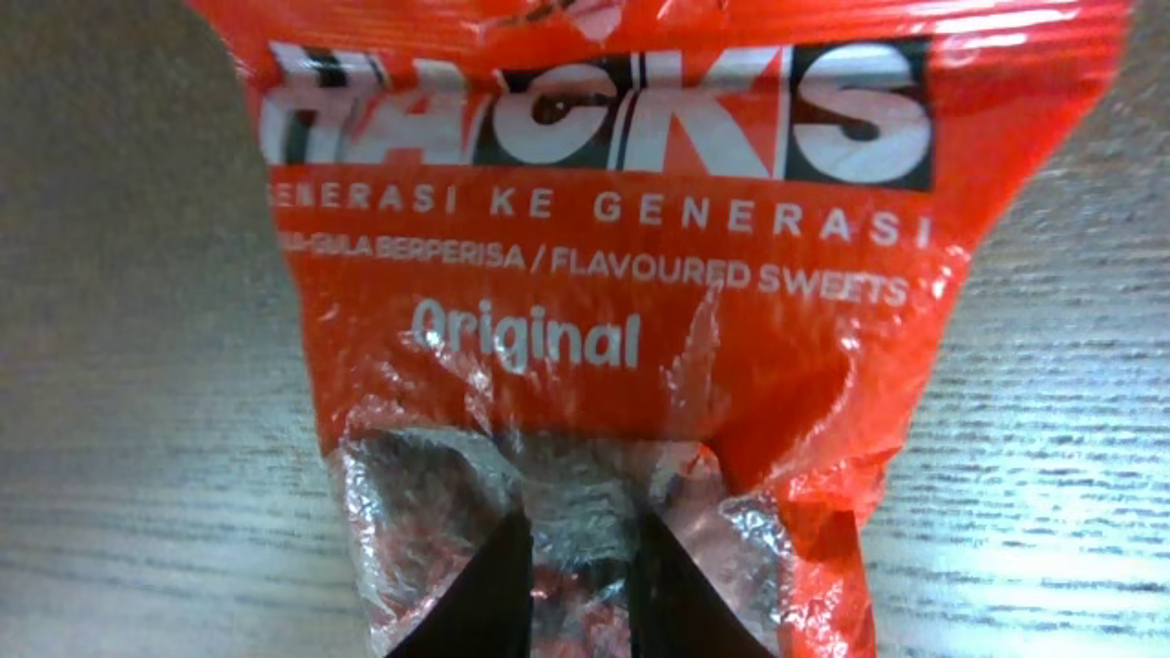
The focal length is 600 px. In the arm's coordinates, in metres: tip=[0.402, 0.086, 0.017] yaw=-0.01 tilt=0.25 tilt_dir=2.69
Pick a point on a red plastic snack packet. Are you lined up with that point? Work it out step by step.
Red plastic snack packet: pixel (640, 207)
Going straight down, the gripper lands at: (578, 544)
Offset right in the image ~ 0.007 m
Offset up in the image ~ 0.053 m
Image right, in the arm's axes = (cos(yaw), sin(yaw)) = (cos(-0.01), sin(-0.01)) = (1.000, -0.010)
Image up, in the arm's axes = (-sin(yaw), cos(yaw)) = (0.010, 1.000)
Move = offset right * image right + offset up * image up = 0.007 * (1.000, -0.010) + 0.053 * (0.010, 1.000) = (0.008, 0.053) m
Goal = tip + move = (0.402, 0.086) + (0.008, 0.053) = (0.410, 0.139) m
Length of the move = sqrt(0.008**2 + 0.053**2) = 0.054 m
Lined up (within 0.02 m)? 0.054 >= 0.02, so no
